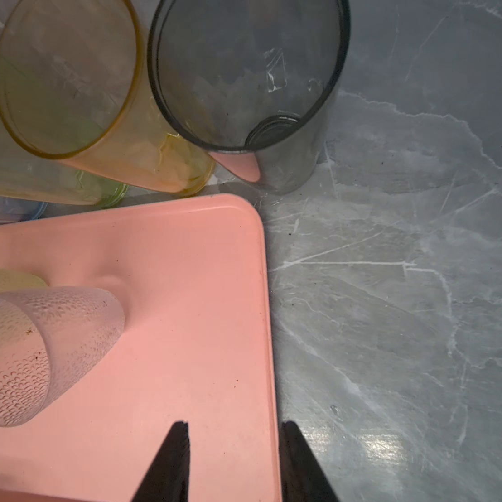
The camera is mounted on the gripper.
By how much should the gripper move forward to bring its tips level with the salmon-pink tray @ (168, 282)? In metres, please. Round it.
0.18 metres

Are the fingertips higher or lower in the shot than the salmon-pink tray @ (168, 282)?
lower

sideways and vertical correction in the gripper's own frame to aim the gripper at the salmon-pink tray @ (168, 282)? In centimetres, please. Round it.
left 7 centimetres, down 5 centimetres

